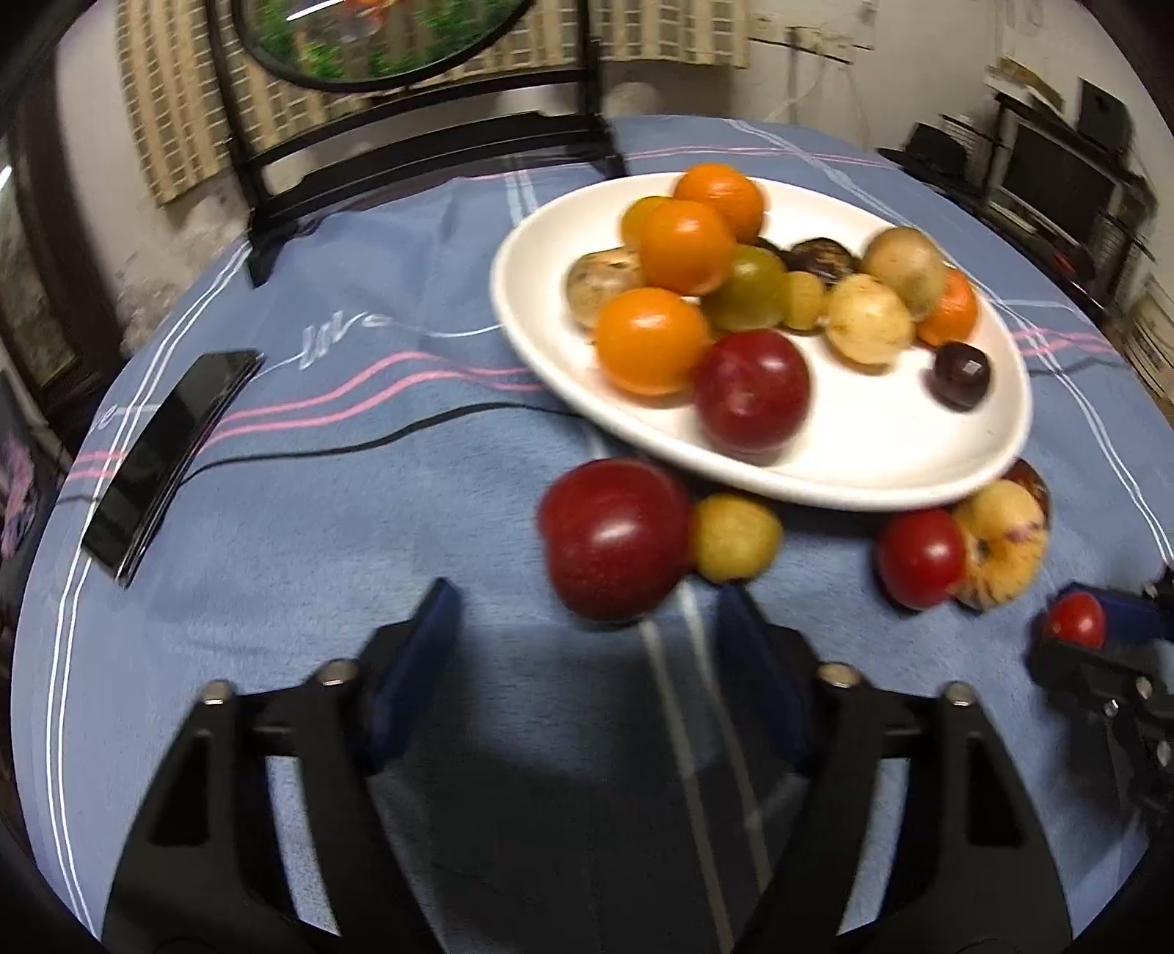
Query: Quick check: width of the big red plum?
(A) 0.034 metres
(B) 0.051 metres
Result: A
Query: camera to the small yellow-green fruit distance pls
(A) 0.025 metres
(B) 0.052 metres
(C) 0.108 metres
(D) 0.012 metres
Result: C
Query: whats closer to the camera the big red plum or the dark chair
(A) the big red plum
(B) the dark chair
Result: A
